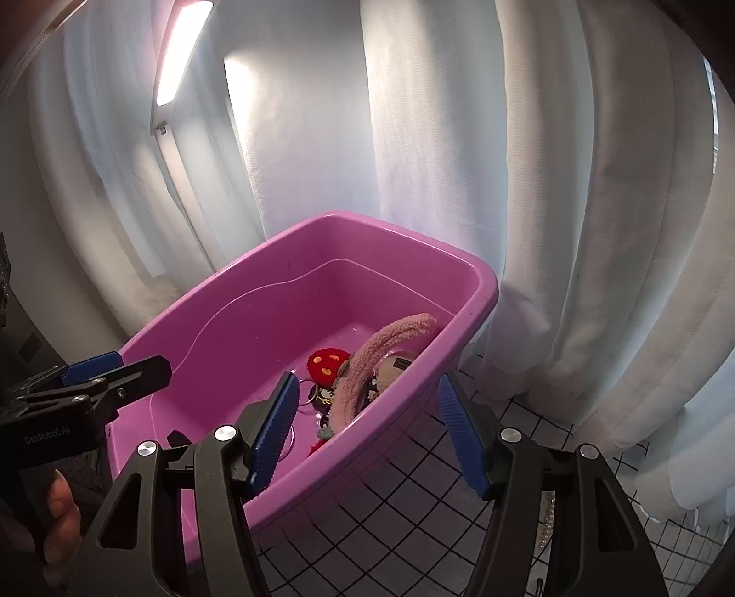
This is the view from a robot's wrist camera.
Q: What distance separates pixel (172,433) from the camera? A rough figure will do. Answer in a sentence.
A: The z-distance from the camera to pixel (172,433) is 22 cm.
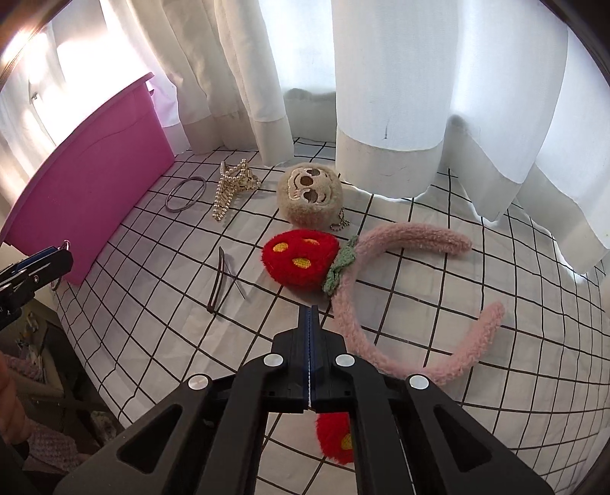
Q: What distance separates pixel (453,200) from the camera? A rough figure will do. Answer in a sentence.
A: The z-distance from the camera to pixel (453,200) is 24 cm.
